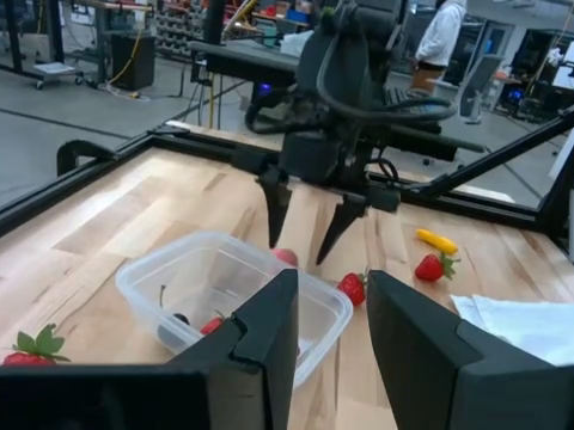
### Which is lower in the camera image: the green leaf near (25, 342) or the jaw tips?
The green leaf near (25, 342).

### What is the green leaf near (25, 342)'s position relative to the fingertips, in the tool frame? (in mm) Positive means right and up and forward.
(-216, -130, +142)

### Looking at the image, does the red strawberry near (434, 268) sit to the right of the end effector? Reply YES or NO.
YES.

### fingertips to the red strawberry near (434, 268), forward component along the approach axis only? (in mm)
329

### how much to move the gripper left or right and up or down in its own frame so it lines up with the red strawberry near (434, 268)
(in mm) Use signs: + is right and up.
(+155, -164)

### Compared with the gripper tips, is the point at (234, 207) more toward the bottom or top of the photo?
Top.

